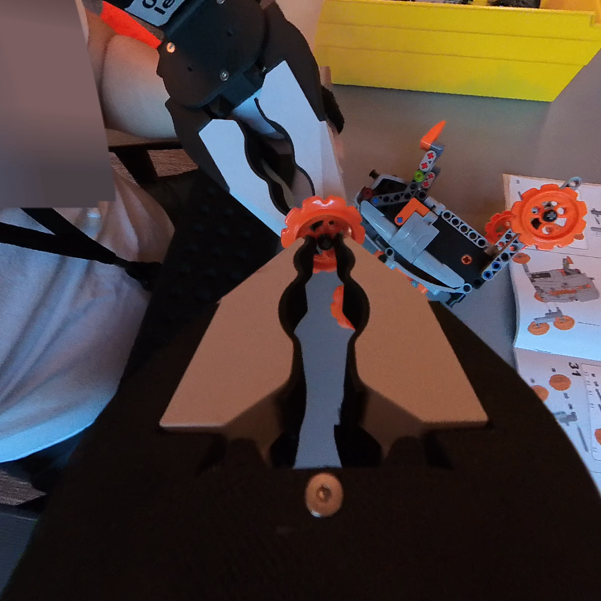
How far would I have to move to get from the brick model at (424,241) to the bin at (462,47) in a straight line? Measure in mm. No need to be exact. -> 236
Find the depth of the table at (572,127). Measure in mm. No need to be exact. -> 325
Between the surface at (331,396) and the surface at (584,78), which is nearer the lens? -> surface at (331,396)
